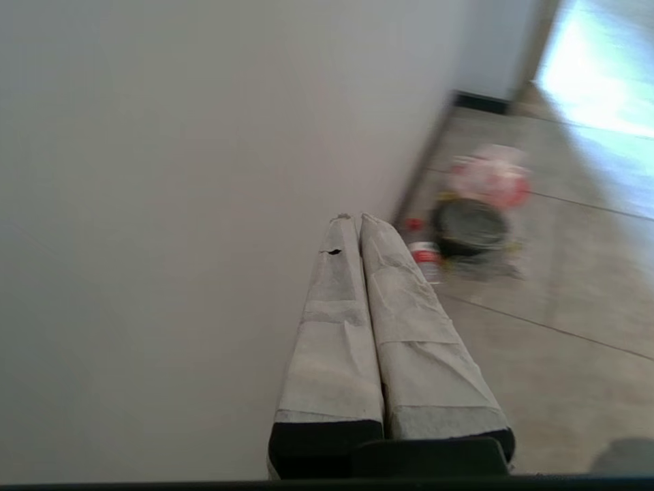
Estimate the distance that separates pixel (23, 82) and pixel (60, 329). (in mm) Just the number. 140
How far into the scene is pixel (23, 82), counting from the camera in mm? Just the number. 223
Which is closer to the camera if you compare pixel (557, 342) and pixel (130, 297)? pixel (130, 297)
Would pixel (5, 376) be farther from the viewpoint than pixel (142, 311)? No.
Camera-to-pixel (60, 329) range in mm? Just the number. 265
